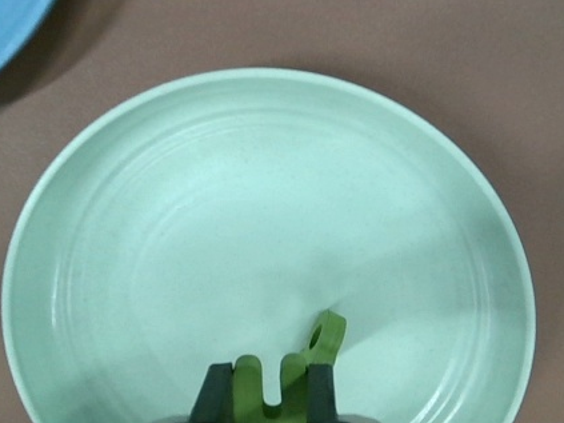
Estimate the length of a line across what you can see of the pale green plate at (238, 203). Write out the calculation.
Real size ≈ 18.5 cm
Edges: (9, 256), (527, 266)
Size in pixels = √((527 - 9)² + (266 - 256)²) = 518 px
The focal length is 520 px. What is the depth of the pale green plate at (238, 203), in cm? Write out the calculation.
Depth = focal length · real size / size in pixels = 520 · 18.5 / 518 = 18.6 cm
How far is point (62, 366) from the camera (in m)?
0.210
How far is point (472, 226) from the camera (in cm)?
18.9
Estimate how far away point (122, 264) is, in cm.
21.0
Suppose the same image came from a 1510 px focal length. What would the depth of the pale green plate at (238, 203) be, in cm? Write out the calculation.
Depth = focal length · real size / size in pixels = 1510 · 18.5 / 518 = 53.9 cm
